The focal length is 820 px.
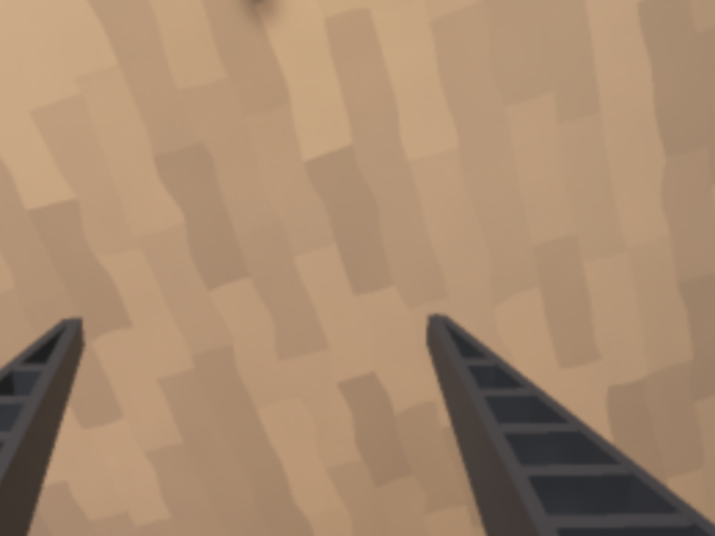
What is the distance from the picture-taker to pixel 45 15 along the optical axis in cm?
23.1

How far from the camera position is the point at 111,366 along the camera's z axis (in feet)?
0.933

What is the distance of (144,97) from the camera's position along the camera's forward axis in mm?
245

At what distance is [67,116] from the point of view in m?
0.245

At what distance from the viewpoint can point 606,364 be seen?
30.8 cm

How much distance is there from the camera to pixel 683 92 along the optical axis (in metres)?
0.266

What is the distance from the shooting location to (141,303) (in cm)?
27.5

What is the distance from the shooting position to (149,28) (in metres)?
0.236

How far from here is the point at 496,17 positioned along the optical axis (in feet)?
0.814
